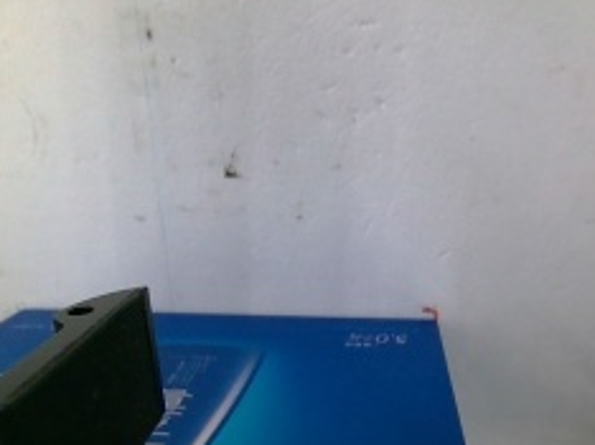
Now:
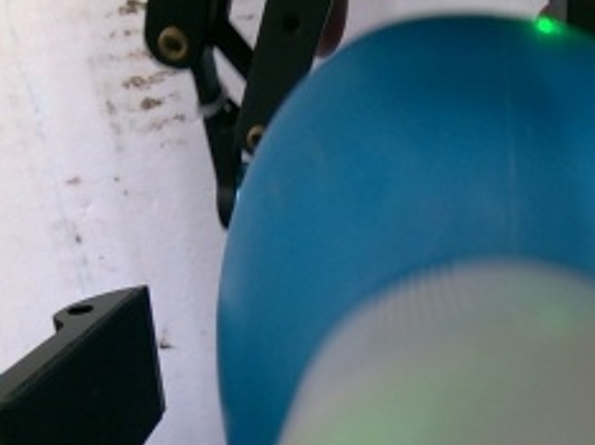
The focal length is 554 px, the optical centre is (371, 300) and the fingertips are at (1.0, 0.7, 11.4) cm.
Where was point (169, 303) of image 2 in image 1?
[243, 123]
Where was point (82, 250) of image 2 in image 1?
[152, 48]
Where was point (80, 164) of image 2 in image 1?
out of view
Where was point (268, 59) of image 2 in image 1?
out of view
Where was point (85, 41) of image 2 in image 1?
out of view
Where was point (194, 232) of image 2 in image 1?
[281, 39]
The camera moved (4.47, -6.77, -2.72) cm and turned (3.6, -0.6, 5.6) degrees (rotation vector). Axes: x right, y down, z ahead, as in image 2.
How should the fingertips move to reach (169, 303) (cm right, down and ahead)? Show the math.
Match in image 1: (243, 123)
Lens distortion: small
With the camera's turn undone = (243, 123) rotated by (-3.6, 0.6, -5.6) degrees = (237, 174)
Shift in y = 174 − 303 = -129 px
Pixels from centre = 174 − 300 = -126 px
Depth = (focal length × move down − pixels from centre × move ahead) / shift = (554 × (-6.77) − (-126) × (-2.72)) / (-129) = (-3750.58 − 342.72) / (-129) = -4093.3 / (-129) = 31.7 cm
Right of the camera = (x − centre x) × depth / focal length = (169 − 371) × 31.7 / 554 = -11.6 cm
Down from the camera = (y − centre y) × depth / focal length = (303 − 300) × 31.7 / 554 = 0.2 cm
Offset = (right, down, depth) − fingertips = (-11.6, 0.2, 31.7) − (1.0, 0.7, 11.4) = (-12.6, -0.5, 20.3) cm
Is that point where the fingertips would close? no
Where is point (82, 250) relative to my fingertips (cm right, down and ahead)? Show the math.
Match in image 1: (152, 48)
Lens distortion: small
With the camera's turn undone = (152, 48) rotated by (-3.6, 0.6, -5.6) degrees = (143, 111)
Shift in y = 111 − 250 = -139 px
Pixels from centre = 111 − 300 = -189 px
Depth = (focal length × move down − pixels from centre × move ahead) / shift = (554 × (-6.77) − (-189) × (-2.72)) / (-139) = (-3750.58 − 514.08) / (-139) = -4264.66 / (-139) = 30.7 cm
Right of the camera = (x − centre x) × depth / focal length = (82 − 371) × 30.7 / 554 = -16.0 cm
Down from the camera = (y − centre y) × depth / focal length = (250 − 300) × 30.7 / 554 = -2.8 cm
Offset = (right, down, depth) − fingertips = (-16.0, -2.8, 30.7) − (1.0, 0.7, 11.4) = (-17.0, -3.5, 19.3) cm
Is that point where the fingertips would close? no
